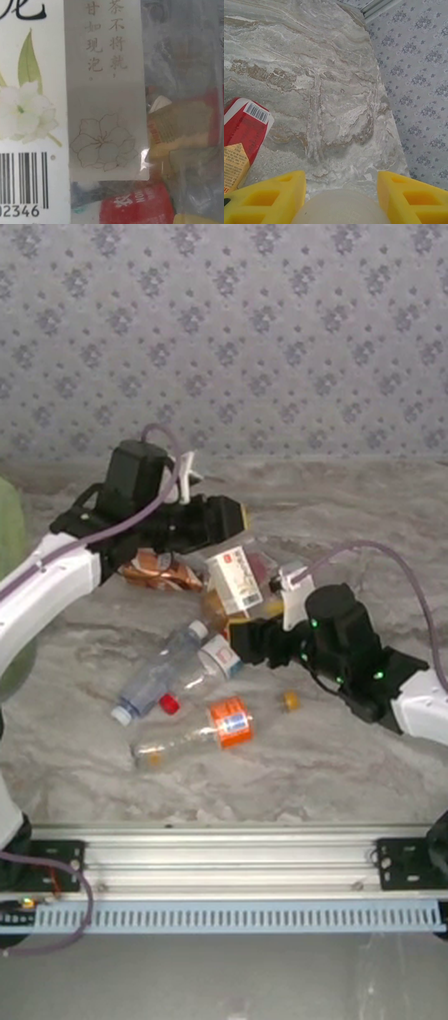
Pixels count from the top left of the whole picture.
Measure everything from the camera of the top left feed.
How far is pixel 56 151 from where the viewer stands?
5.0cm

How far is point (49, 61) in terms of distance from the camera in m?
0.05

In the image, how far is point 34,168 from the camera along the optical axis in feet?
0.16

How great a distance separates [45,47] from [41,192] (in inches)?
1.08

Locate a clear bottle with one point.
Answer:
[130, 97]

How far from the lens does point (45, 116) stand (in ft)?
0.16

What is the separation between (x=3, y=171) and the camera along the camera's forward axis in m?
0.05

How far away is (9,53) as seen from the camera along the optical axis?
2.01 inches

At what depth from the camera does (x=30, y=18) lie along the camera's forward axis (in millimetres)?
52

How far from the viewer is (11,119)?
49 mm

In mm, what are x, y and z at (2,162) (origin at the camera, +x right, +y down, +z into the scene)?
(-20, 9, 48)

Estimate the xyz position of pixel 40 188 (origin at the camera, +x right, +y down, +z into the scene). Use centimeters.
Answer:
(-1.3, 1.4, 4.9)

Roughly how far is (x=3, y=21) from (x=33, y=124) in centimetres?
2.1
